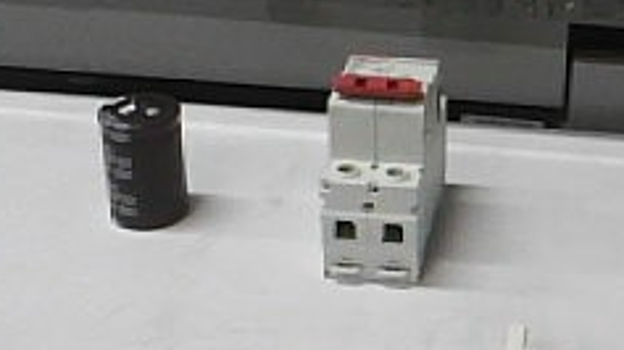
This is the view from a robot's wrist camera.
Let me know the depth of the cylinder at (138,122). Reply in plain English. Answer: The cylinder at (138,122) has a depth from the camera of 49.2 cm.
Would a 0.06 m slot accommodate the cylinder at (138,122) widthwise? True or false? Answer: True.
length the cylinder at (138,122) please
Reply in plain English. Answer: The physical length of the cylinder at (138,122) comes to roughly 5.3 cm.
